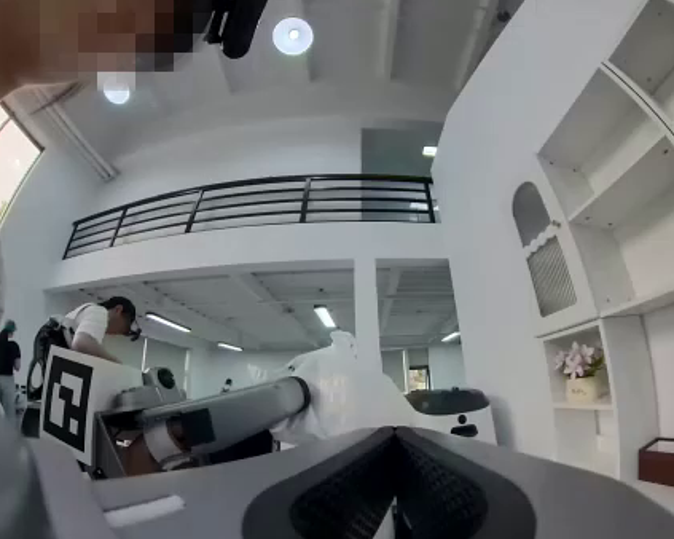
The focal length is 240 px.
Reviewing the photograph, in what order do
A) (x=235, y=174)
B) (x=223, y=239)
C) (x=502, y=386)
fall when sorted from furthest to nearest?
(x=235, y=174) > (x=223, y=239) > (x=502, y=386)

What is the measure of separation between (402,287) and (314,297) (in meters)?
1.375

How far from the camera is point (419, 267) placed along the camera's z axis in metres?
2.555

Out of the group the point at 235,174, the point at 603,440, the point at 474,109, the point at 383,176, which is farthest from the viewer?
the point at 235,174

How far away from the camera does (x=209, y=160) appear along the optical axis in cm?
384.3

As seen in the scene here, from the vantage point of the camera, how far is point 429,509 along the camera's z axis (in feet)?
0.204

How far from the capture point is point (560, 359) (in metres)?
0.560

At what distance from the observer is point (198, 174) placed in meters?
3.765

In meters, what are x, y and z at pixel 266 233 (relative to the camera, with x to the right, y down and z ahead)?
(-0.769, -0.395, 2.703)

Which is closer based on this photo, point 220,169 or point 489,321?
point 489,321

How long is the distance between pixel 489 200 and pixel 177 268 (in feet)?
10.518

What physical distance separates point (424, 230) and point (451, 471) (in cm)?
265.5

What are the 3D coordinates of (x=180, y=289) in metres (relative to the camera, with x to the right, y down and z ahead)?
(-2.445, 0.250, 3.621)

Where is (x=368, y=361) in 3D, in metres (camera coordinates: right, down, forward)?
(0.257, 0.797, 1.991)

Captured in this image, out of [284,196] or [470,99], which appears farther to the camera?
[284,196]

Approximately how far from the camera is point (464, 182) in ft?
6.294

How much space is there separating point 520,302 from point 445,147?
2.109 metres

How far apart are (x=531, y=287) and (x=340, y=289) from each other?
2.907 m

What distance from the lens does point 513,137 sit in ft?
3.690

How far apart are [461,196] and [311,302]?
2695 millimetres

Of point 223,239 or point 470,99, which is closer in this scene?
point 470,99

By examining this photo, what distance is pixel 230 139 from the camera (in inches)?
153.78

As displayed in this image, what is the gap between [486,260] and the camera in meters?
1.496
